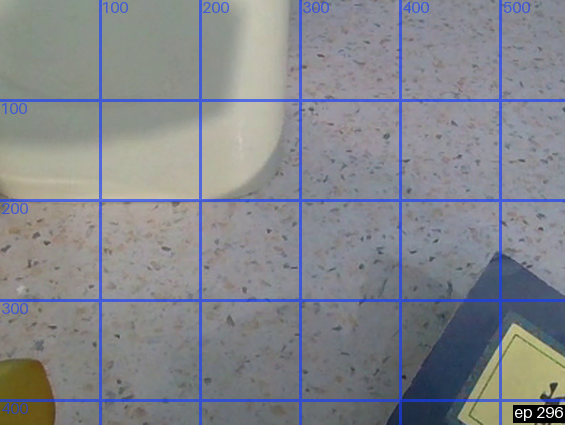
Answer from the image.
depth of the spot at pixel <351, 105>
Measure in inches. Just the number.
10.3
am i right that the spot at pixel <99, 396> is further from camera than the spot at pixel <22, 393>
Yep
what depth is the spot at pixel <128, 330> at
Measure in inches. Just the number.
7.4
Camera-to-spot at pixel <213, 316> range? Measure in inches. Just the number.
7.5
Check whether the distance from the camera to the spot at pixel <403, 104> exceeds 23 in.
Nope
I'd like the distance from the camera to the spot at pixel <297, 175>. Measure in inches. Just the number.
9.2
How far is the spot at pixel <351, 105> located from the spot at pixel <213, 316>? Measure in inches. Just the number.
4.8
